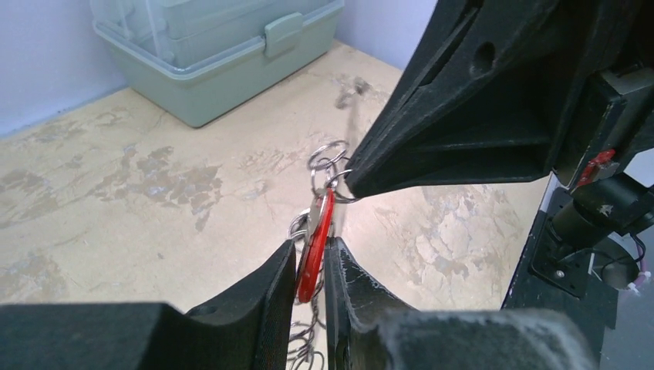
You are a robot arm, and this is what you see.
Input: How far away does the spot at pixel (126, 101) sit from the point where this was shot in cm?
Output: 57.9 cm.
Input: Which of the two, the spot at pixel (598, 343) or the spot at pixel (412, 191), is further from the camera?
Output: The spot at pixel (412, 191).
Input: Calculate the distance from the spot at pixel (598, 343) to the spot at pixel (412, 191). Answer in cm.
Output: 29.5 cm.
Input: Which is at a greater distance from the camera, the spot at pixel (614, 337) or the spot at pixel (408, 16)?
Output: The spot at pixel (408, 16).
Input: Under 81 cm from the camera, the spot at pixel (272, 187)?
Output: Yes.
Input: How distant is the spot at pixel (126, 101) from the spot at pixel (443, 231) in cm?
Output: 57.7 cm.
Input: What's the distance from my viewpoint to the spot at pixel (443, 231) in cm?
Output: 48.1 cm.
